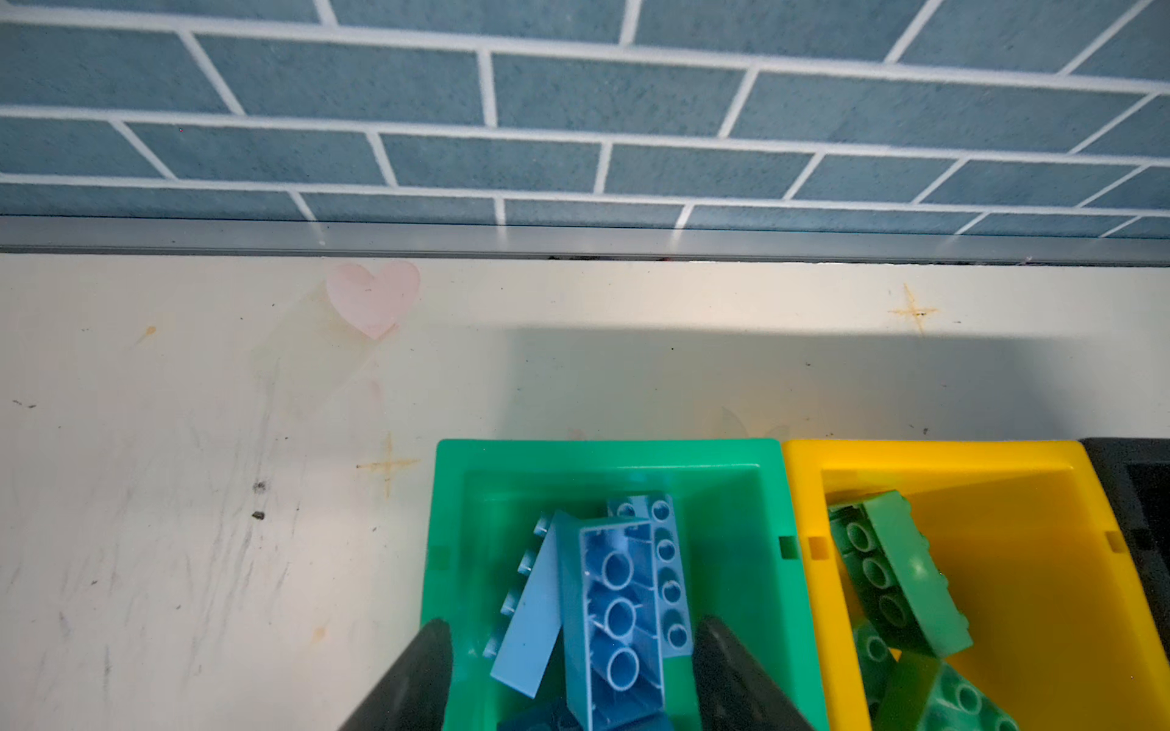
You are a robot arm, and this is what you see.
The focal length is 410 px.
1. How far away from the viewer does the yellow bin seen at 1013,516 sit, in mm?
169 millimetres
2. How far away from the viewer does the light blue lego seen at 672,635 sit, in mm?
171 millimetres
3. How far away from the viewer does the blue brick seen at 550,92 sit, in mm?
200 millimetres
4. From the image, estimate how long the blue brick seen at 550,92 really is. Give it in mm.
117 millimetres
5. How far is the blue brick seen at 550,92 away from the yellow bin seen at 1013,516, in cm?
26.9 centimetres
